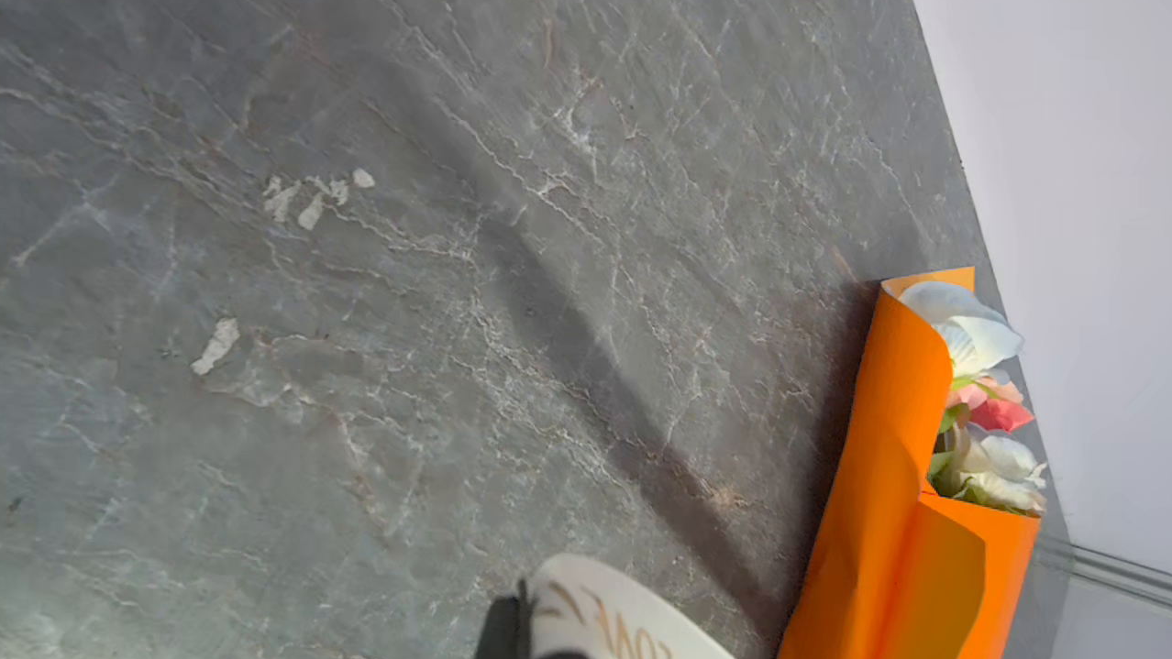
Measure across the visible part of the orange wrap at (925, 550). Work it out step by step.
True span ~ 13.2 cm
Edges: (823, 521), (1023, 578)
Span in the image = sqrt((1023 - 823)**2 + (578 - 521)**2) = 208 px
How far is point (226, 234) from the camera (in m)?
0.190
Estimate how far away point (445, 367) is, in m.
0.237
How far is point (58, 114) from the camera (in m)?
0.165
